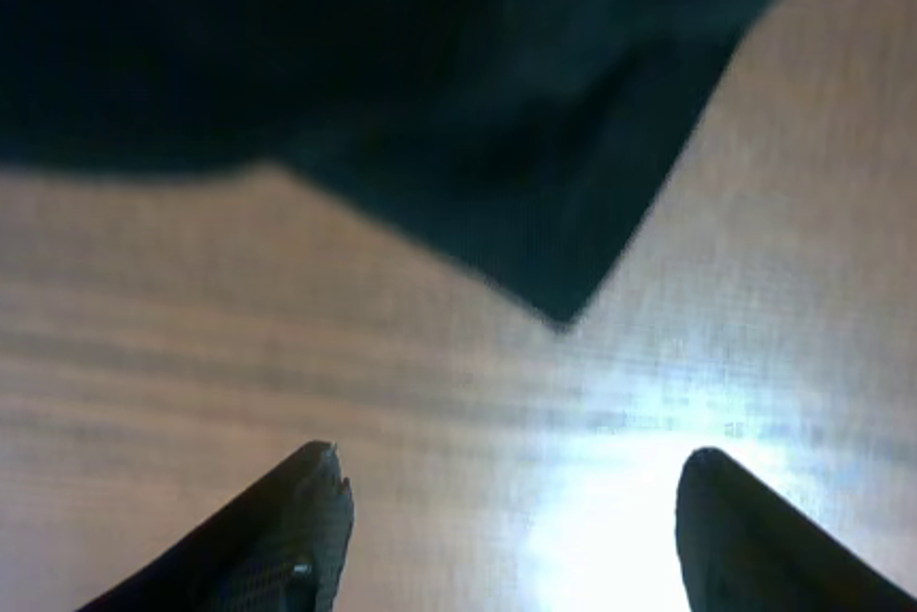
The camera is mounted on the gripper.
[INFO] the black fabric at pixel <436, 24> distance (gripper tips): 100 mm.
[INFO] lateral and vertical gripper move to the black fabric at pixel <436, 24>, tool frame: Left 17 mm, then up 49 mm.
